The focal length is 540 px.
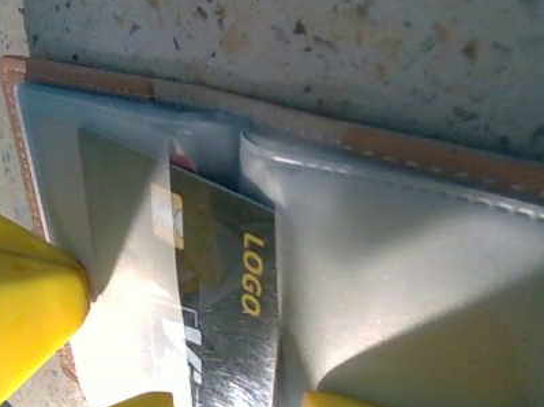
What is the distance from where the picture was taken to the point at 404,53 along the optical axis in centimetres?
6.8

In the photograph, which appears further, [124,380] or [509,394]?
[124,380]

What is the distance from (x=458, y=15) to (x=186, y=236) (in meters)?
0.06

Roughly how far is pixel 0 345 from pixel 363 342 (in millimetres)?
75

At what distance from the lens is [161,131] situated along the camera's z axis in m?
0.09

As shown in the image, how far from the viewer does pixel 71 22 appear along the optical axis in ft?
0.37

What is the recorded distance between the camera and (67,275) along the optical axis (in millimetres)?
119

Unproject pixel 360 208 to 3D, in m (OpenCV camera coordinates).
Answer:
(0.012, 0.001, 0.071)

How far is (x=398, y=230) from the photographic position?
6.9cm

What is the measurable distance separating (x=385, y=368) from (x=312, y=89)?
0.04 metres

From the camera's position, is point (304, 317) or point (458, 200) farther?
point (304, 317)

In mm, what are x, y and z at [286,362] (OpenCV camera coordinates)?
(2, 27, 90)

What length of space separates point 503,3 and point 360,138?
22 mm

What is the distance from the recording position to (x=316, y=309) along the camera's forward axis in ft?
0.27

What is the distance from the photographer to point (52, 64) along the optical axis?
0.398 ft

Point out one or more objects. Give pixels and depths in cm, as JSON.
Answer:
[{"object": "dark credit card", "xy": [235, 324], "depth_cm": 9.4}]

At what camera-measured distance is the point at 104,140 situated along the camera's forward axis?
0.10 meters

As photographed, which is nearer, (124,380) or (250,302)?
(250,302)
